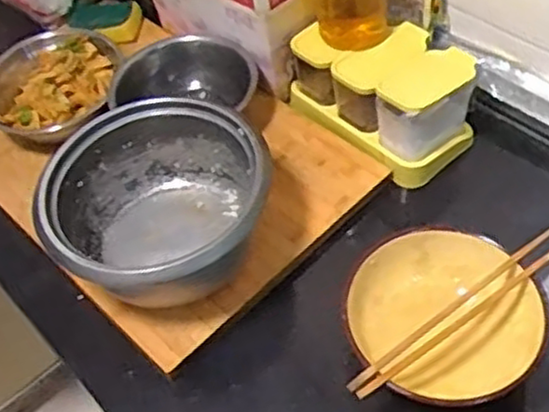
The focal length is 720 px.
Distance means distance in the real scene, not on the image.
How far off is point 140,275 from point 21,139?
1.090 feet

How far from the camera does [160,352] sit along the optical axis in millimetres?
711

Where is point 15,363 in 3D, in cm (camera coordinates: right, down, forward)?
(-49.6, 30.3, 136.9)

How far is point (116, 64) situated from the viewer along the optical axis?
0.910 metres

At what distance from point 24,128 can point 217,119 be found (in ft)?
0.881

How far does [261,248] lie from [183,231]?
9.2cm

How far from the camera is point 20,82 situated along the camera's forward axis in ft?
3.054

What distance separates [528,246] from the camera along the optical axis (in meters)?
0.680

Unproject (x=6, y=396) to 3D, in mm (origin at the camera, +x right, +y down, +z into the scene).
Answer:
(-521, 370, 1387)

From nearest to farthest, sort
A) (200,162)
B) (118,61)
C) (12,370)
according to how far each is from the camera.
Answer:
1. (200,162)
2. (118,61)
3. (12,370)

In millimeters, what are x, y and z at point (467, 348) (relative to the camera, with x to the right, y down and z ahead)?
(181, 133, 684)

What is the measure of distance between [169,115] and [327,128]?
0.646 ft

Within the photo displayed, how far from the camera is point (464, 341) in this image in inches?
26.95

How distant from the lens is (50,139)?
2.825ft

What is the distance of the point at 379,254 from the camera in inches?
27.62

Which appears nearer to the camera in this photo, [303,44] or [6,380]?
[303,44]

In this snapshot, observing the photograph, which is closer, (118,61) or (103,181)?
(103,181)

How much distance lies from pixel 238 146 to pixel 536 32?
411mm

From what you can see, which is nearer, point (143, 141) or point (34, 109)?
point (143, 141)

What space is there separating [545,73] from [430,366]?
371 millimetres

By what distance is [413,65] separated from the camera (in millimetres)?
798

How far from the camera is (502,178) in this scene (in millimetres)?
851

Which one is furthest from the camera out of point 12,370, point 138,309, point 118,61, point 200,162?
point 12,370
